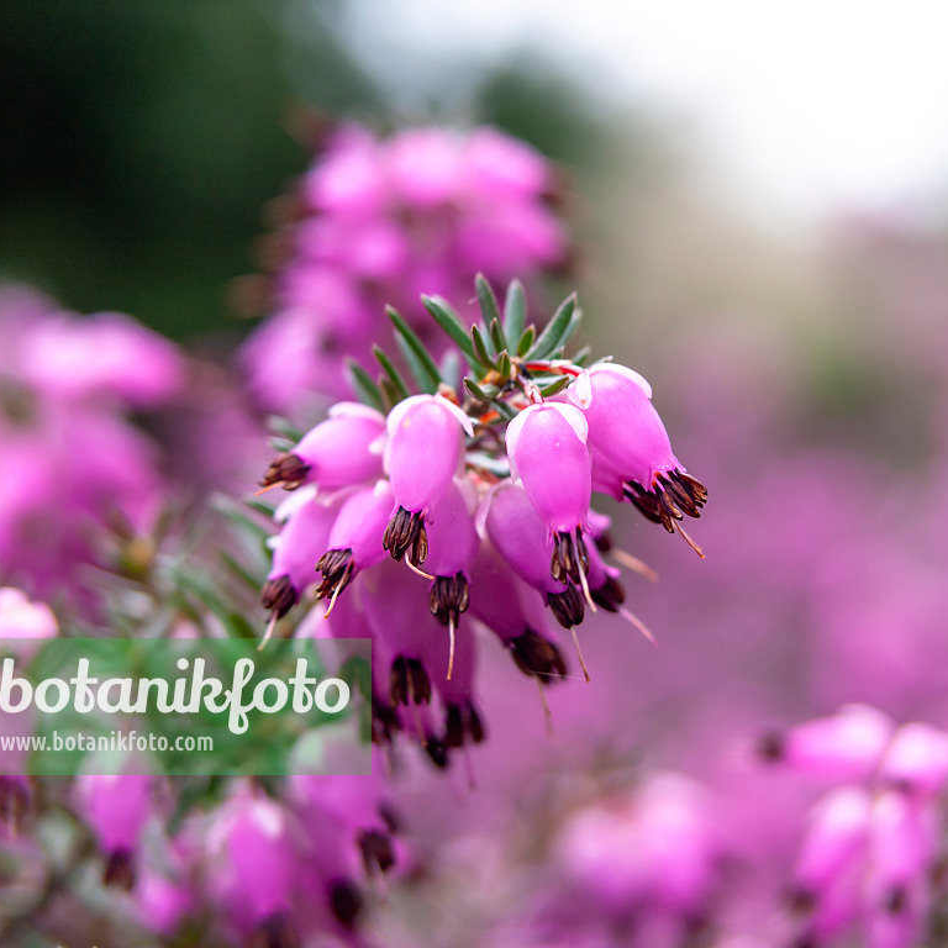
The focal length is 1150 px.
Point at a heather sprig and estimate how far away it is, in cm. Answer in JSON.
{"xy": [469, 505], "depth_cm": 5.1}
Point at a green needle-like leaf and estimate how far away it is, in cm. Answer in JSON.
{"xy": [417, 354], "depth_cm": 5.7}
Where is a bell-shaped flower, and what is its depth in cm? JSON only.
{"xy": [556, 478], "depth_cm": 4.6}
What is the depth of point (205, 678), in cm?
6.2
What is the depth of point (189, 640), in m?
0.064
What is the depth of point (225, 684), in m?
0.062
